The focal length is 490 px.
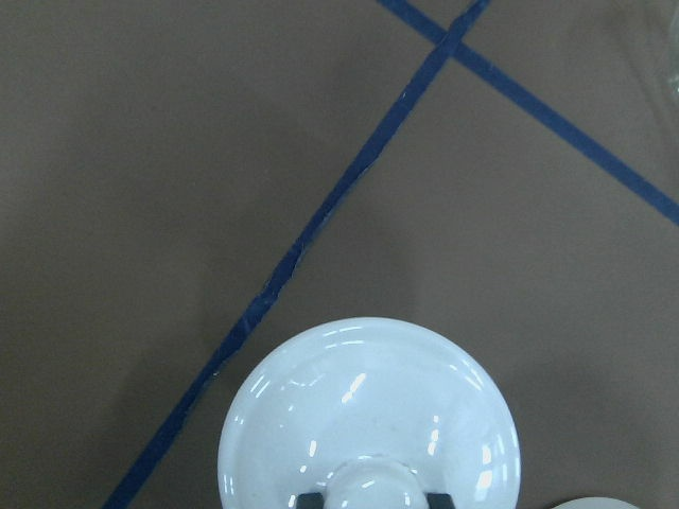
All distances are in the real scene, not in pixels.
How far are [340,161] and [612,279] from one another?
15.9cm

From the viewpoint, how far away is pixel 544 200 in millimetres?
260

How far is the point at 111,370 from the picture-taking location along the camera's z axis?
0.793 feet

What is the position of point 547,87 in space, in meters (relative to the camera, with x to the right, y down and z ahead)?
(0.110, -0.090, 0.260)

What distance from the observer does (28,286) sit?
239 millimetres

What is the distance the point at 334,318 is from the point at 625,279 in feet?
0.52

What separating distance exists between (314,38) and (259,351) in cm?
16.1

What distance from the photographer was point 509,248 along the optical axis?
0.848 ft

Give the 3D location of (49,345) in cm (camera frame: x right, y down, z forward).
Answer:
(-14.1, 4.3, 23.9)

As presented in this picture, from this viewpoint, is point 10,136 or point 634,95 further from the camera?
point 634,95

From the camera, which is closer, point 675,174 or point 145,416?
point 145,416

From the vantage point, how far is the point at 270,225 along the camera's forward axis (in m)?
0.25

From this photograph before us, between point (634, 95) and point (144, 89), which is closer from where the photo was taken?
point (144, 89)

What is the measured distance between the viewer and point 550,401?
0.858 feet

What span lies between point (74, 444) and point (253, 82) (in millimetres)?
200

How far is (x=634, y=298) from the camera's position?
0.27 m

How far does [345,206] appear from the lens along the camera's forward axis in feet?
0.82

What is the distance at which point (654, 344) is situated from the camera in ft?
0.87

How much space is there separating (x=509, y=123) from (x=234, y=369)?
0.624 ft

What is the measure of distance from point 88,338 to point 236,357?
72mm

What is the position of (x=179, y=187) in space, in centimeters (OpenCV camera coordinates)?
(-7.9, -3.4, 24.4)
